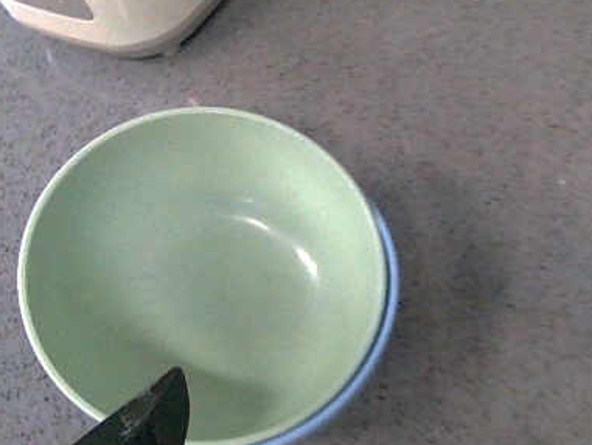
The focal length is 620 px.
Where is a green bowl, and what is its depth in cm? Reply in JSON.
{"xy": [204, 243], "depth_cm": 28.9}
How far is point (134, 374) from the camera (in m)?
0.25
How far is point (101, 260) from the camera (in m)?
0.26
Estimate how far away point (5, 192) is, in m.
0.36
